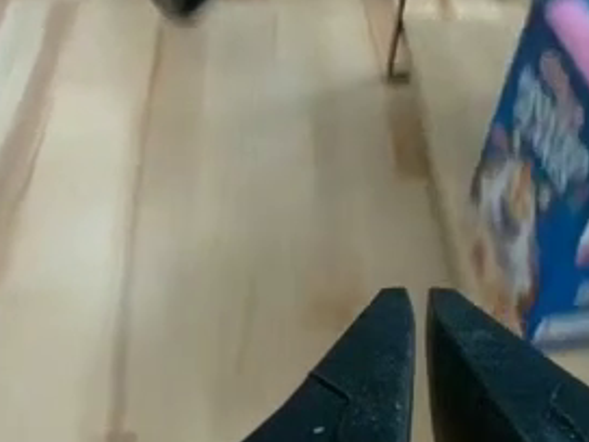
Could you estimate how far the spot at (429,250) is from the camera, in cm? 36.4 cm
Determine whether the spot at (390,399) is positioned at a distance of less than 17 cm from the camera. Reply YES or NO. YES
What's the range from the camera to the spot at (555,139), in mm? 218 mm
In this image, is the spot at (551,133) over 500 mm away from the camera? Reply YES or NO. NO
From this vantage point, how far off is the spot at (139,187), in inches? 15.1 in
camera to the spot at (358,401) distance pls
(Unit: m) 0.069 m
